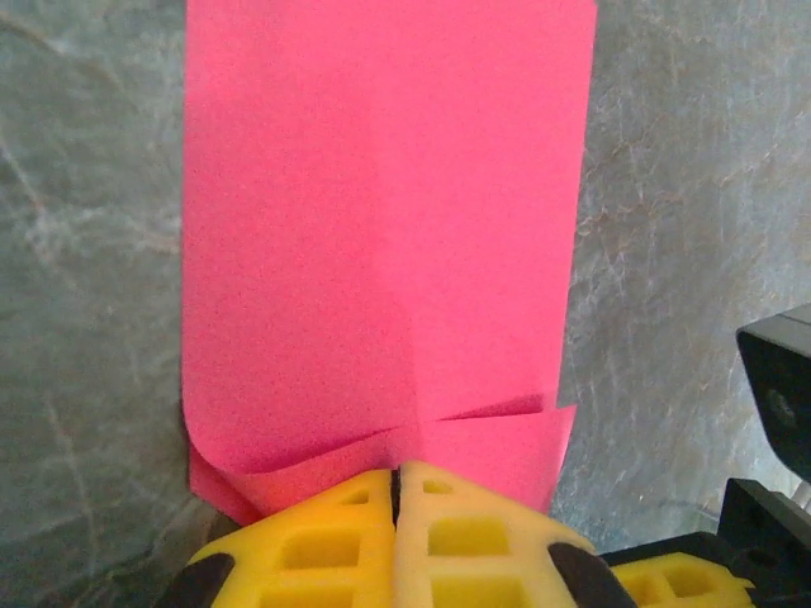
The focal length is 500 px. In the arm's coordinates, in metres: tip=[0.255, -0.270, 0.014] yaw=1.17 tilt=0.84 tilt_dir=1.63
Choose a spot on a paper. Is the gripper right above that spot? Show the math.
Paper: pixel (384, 151)
Spot straight below the gripper: (392, 483)
Gap right in the picture ≈ -0.001 m
Gap up in the picture ≈ 0.061 m
Picture right, in the arm's axes = (cos(yaw), sin(yaw)) = (cos(1.17), sin(1.17)) = (0.390, 0.921)
Picture up, in the arm's axes = (-sin(yaw), cos(yaw)) = (-0.921, 0.390)
Move = gap right · picture right + gap up · picture up = -0.001 · (0.390, 0.921) + 0.061 · (-0.921, 0.390) = (-0.057, 0.023) m
New position = tip + move = (0.255, -0.270) + (-0.057, 0.023) = (0.198, -0.247) m
Length of the move = √((-0.057)² + 0.023²) = 0.061 m
Lined up (within 0.02 m)? 0.061 ≥ 0.02, so no
